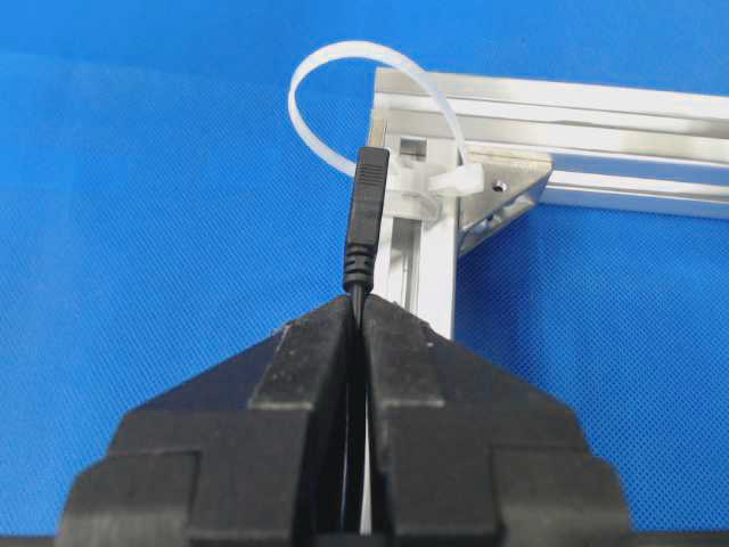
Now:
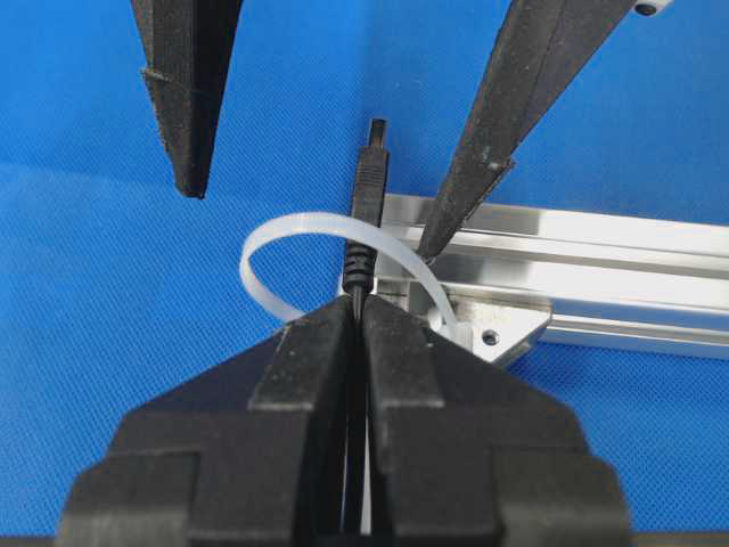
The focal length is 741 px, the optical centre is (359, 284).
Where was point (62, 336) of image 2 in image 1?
[122, 202]
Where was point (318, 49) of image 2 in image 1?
out of view
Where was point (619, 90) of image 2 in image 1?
out of view
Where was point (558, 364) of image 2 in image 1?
[559, 221]
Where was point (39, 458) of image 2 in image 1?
[107, 299]
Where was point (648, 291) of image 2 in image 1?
[637, 146]
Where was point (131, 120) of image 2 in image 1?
[176, 22]
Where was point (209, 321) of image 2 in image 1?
[250, 189]
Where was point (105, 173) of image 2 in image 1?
[154, 67]
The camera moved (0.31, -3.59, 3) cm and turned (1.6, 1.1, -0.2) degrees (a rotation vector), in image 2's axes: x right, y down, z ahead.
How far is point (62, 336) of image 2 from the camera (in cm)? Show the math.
In image 1: (122, 202)
Lens distortion: small
With the camera's turn undone = (122, 202) rotated by (-1.6, -1.1, 0.2) degrees = (107, 222)
Disparity in y = 222 - 336 = -114 px
Pixels from centre = 222 - 284 = -62 px
Depth = (focal length * move down - pixels from centre * move ahead) / disparity = (741 * (-3.59) - (-62) * 3) / (-114) = (-2660.19 - (-186)) / (-114) = -2474.19 / (-114) = 21.7 cm
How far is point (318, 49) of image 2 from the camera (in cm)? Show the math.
In image 1: out of view, so can't triangulate
Depth by eye ~ 27.0 cm
